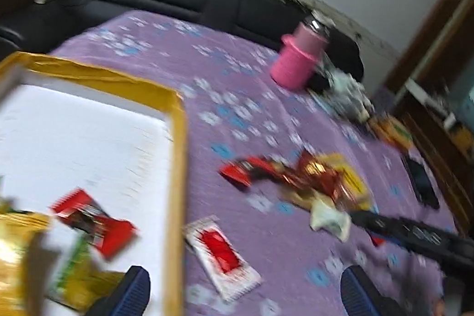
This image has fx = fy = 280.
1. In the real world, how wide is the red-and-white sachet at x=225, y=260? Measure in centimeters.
Roughly 3.0 cm.
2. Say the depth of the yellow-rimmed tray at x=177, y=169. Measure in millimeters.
Roughly 234 mm.
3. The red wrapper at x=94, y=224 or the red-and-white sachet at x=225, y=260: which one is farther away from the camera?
The red-and-white sachet.
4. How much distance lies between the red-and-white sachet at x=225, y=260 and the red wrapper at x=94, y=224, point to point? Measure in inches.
Roughly 4.1 in.
